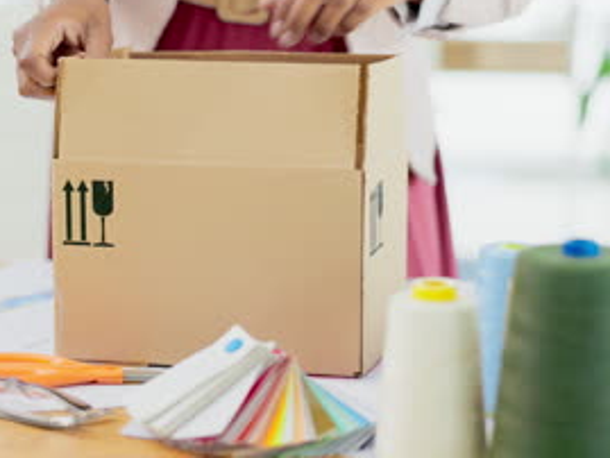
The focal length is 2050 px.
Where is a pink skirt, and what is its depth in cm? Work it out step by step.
Position in the image: (418, 189)
Edge pixels: (180, 3), (454, 261)
Apparent size = √((454 − 180)² + (261 − 3)²) = 376 px
Real size ≈ 45.8 cm
Distance = focal length × real size ÷ apparent size = 2050 × 45.8 ÷ 376 = 249.7 cm
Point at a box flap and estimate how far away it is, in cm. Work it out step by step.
Position in the image: (212, 109)
Edge pixels: (57, 109), (357, 112)
Apparent size = √((357 − 57)² + (112 − 109)²) = 300 px
Real size ≈ 27.3 cm
Distance = focal length × real size ÷ apparent size = 2050 × 27.3 ÷ 300 = 186.6 cm
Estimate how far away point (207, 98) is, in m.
1.871
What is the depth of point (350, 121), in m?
1.840
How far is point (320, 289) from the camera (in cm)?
186.7
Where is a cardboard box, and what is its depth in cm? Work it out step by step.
Position in the image: (230, 202)
Edge pixels: (53, 216), (402, 193)
Apparent size = √((402 − 53)² + (216 − 193)²) = 350 px
Real size ≈ 32.1 cm
Distance = focal length × real size ÷ apparent size = 2050 × 32.1 ÷ 350 = 188.0 cm
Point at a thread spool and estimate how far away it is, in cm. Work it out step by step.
Position in the image: (493, 311)
Edge pixels: (488, 413), (497, 243)
Apparent size = √((497 − 488)² + (413 − 243)²) = 170 px
Real size ≈ 14.5 cm
Distance = focal length × real size ÷ apparent size = 2050 × 14.5 ÷ 170 = 174.9 cm
